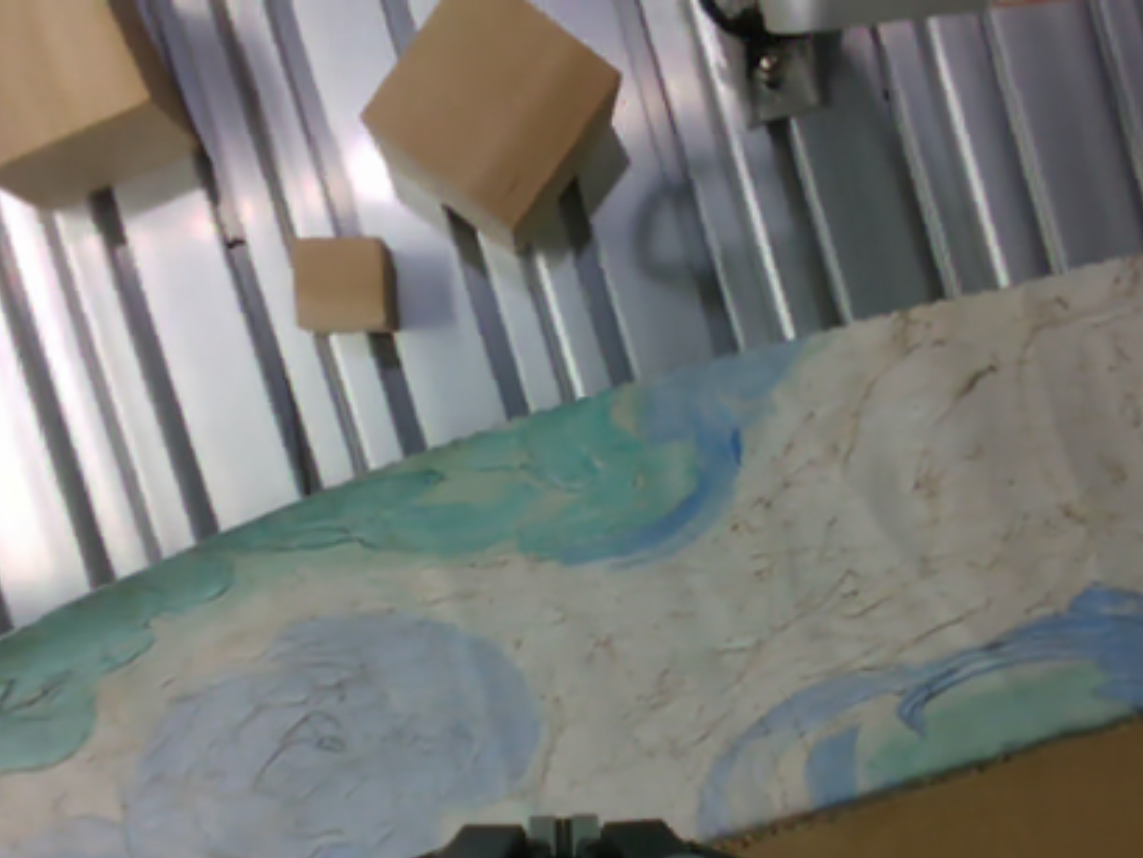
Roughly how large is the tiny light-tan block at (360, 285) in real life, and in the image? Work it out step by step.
True size ≈ 3.2 cm
Endpoints: (297, 285), (395, 285)
Size in the image = 395 - 297 = 98 px
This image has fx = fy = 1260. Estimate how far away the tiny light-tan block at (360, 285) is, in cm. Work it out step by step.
Depth = focal length × true size / size in the image = 1260 × 3.2 / 98 = 41.1 cm
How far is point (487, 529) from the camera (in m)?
0.453
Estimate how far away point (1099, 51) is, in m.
0.459
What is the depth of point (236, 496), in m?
0.453
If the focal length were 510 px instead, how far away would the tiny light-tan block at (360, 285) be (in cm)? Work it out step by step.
Depth = focal length × true size / size in the image = 510 × 3.2 / 98 = 16.7 cm
